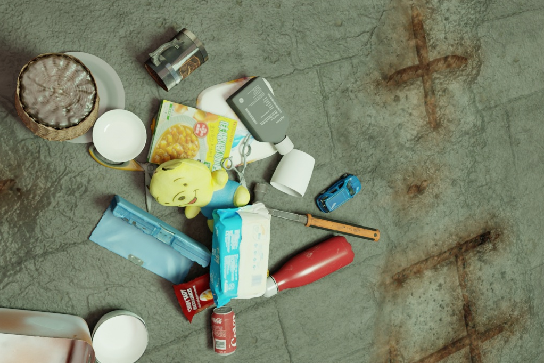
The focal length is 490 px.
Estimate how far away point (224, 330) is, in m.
1.071
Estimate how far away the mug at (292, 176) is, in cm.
111.8
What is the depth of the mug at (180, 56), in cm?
97.6
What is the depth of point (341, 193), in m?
1.151
